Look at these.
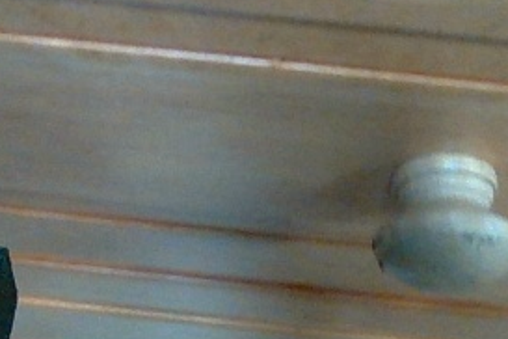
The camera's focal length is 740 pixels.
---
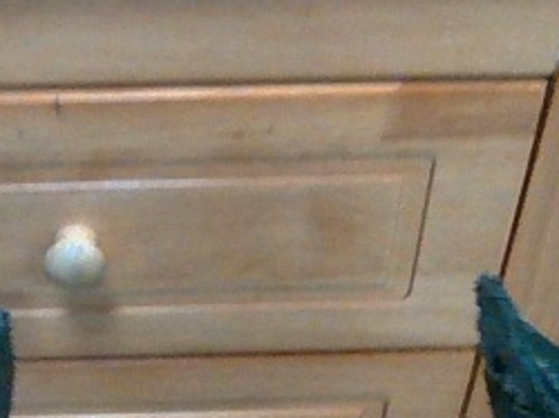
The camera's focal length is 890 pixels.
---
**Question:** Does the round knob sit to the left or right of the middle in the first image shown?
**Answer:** Right

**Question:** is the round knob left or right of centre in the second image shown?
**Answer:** Left

